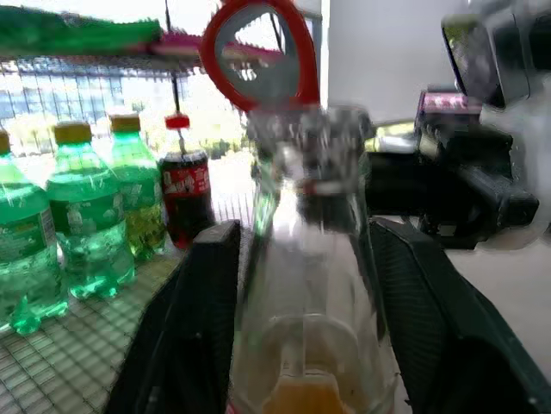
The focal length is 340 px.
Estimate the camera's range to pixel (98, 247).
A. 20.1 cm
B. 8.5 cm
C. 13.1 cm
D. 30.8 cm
D. 30.8 cm
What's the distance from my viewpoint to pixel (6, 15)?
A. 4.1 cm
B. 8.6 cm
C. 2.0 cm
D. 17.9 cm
D. 17.9 cm
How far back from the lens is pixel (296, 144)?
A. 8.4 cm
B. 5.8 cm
A. 8.4 cm
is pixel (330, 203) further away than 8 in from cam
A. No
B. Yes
A. No
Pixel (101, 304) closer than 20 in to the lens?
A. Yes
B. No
A. Yes
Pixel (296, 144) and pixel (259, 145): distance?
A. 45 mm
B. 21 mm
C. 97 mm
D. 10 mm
D. 10 mm
